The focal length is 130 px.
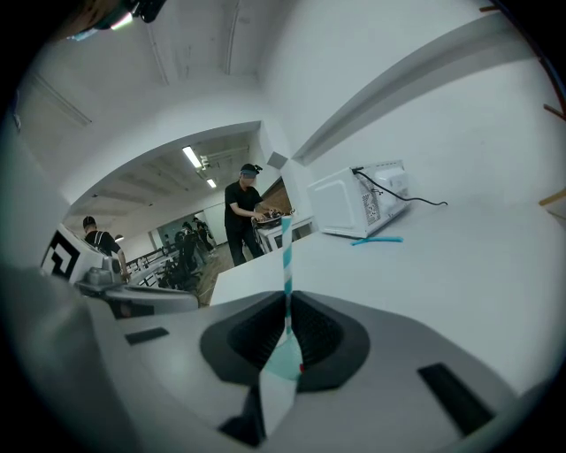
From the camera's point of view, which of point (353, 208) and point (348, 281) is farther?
point (353, 208)

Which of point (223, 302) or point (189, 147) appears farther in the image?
point (189, 147)

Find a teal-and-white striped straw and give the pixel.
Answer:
(285,252)

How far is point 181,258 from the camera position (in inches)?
86.11

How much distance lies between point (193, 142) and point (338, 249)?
6.702 ft

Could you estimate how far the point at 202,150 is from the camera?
2975mm

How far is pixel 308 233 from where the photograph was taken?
6.093 feet

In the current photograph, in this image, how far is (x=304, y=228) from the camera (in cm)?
192.3

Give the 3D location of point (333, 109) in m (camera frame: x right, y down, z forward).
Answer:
(0.339, -0.835, 0.752)

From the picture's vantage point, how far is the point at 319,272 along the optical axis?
0.36 metres

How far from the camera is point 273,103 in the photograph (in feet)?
4.53

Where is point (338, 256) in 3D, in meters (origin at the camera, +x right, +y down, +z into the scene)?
(0.167, 0.101, 0.409)

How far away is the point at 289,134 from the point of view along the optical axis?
1396 mm

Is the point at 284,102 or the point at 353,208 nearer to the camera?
the point at 353,208

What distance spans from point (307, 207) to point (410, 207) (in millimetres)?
1196

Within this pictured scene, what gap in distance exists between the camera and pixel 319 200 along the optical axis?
57.8 cm

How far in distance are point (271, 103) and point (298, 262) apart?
204.3cm

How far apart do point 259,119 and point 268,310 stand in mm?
2075
